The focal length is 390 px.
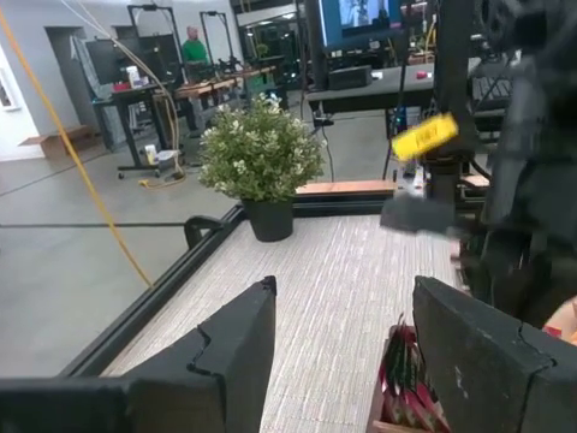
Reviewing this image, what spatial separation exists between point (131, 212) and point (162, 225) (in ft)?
1.872

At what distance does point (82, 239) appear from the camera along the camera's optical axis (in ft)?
10.111

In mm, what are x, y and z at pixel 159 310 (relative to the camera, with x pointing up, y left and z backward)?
(-121, 165, -503)

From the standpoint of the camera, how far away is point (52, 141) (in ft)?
18.709

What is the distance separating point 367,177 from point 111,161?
378.6cm

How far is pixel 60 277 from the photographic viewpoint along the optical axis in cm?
255.2

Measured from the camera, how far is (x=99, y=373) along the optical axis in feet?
1.351

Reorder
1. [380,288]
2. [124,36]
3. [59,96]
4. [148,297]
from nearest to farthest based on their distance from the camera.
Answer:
[380,288] → [148,297] → [124,36] → [59,96]

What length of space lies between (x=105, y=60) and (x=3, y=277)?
8.562ft

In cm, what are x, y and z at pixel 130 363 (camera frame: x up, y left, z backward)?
(-15.8, 16.9, -42.1)

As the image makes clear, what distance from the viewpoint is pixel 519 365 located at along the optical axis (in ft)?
0.192

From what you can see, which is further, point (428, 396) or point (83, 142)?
point (83, 142)

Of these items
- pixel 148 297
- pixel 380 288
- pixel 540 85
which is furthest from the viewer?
pixel 148 297

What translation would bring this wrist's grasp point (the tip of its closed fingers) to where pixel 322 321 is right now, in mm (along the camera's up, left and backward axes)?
(-97, -24, -322)

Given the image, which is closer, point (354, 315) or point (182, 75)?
point (354, 315)

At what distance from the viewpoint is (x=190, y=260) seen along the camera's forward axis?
59.0cm

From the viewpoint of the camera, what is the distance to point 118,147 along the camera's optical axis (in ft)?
17.586

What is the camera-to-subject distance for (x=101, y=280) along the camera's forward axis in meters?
2.421

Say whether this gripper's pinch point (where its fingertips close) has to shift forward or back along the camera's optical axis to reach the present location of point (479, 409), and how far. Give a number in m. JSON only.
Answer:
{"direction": "back", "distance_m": 0.038}

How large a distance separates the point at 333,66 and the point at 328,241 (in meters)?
0.743

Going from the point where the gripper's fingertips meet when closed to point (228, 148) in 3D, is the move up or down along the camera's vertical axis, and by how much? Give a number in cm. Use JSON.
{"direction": "up", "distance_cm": 11.4}

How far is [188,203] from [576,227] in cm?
340.6

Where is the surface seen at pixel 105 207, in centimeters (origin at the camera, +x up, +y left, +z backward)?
(8.5, 173.4, -375.3)

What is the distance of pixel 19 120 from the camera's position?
5572mm

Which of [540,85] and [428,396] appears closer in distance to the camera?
[540,85]

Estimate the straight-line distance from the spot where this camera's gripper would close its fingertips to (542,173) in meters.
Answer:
0.176

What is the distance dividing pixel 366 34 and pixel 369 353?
1.066 meters
